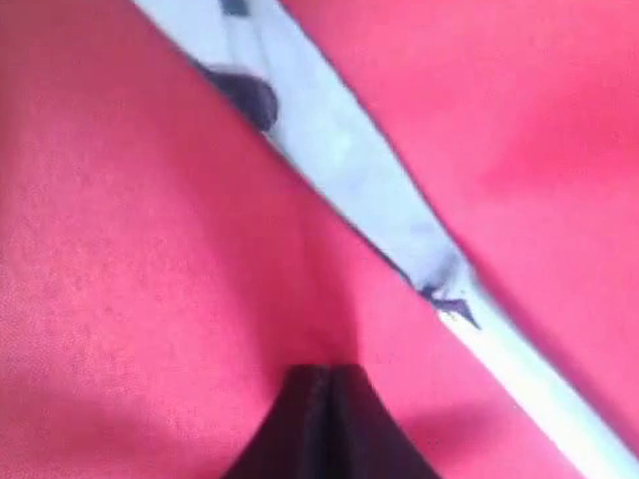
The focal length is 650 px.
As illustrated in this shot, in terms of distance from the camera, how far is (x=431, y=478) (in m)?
0.080

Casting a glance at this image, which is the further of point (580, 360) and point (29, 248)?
point (580, 360)

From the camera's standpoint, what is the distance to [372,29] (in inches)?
4.21

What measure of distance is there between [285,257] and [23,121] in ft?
0.153

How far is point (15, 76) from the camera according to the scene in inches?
3.92

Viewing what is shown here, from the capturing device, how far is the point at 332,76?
108mm

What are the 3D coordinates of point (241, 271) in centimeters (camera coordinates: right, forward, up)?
(-1.4, 11.3, -0.6)

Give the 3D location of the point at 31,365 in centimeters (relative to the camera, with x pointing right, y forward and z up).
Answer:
(-4.8, 11.0, -2.1)

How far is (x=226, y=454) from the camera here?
0.120m

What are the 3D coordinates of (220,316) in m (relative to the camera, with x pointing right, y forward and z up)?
(-0.017, 0.114, -0.013)

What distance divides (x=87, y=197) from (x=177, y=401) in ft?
0.127

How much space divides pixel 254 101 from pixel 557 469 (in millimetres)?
95

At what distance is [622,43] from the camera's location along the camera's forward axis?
0.115 m

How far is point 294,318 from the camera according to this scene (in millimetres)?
117

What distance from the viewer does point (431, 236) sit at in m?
0.117

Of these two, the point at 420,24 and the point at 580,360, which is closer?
the point at 420,24

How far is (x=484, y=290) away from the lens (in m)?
0.122

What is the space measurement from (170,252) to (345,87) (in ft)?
0.132

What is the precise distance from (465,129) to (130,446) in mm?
81

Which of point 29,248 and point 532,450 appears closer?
point 29,248
